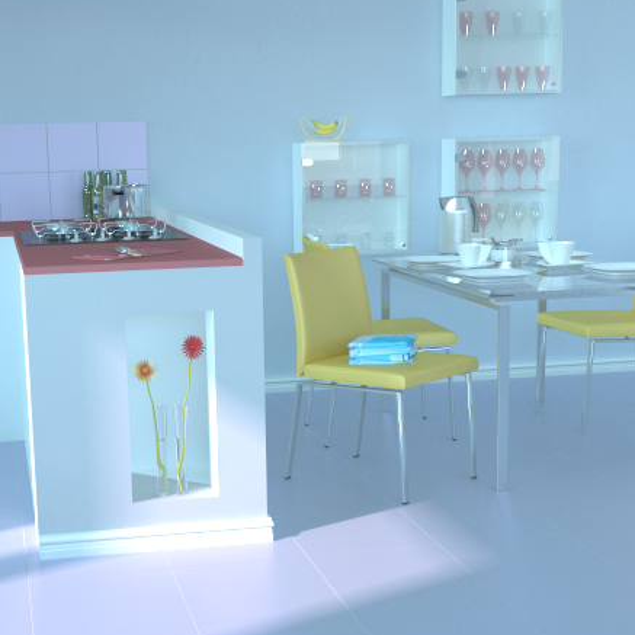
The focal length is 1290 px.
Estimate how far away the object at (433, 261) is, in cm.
456.6
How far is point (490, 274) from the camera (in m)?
4.061
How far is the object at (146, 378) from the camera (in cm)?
336.2
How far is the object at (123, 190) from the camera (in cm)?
489.6
